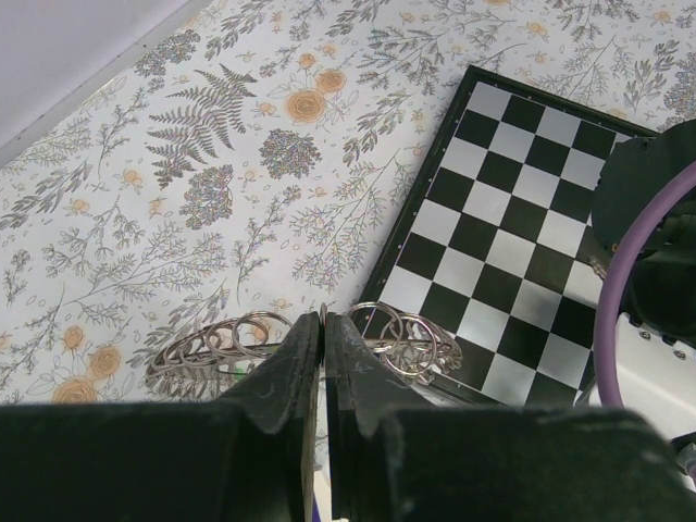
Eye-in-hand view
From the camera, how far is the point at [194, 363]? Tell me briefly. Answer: About 39.9 cm from the camera.
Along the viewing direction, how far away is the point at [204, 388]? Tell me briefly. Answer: Close to 38.6 cm.
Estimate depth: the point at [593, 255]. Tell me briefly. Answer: Approximately 41.9 cm.
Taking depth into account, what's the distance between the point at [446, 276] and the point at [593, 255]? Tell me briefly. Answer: Around 13.3 cm.
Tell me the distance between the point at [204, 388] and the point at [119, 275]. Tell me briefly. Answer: I get 14.3 cm.
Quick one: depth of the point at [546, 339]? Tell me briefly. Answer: That's 39.6 cm.
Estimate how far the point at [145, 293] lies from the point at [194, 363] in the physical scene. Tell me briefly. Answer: Looks like 8.7 cm.
